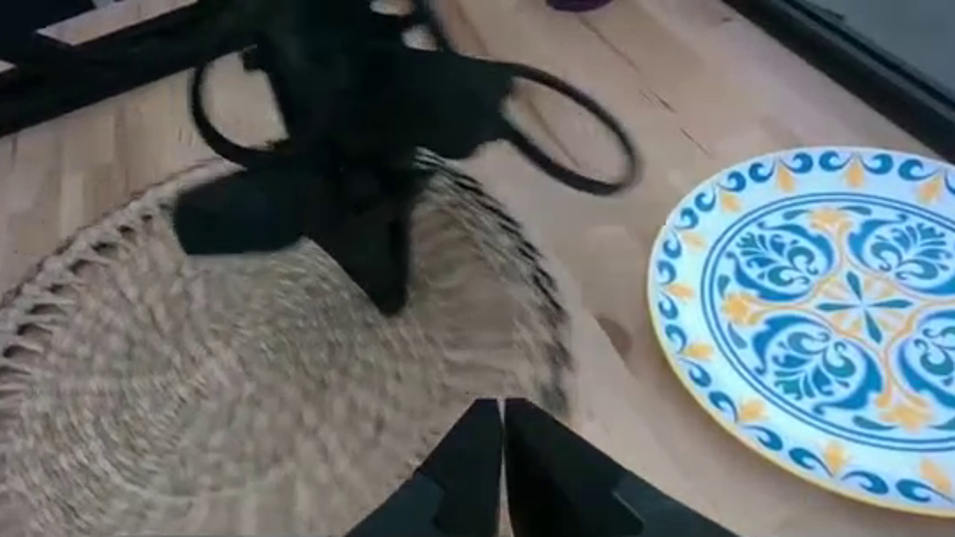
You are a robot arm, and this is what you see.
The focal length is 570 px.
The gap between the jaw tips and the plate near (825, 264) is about twenty-eight centimetres.
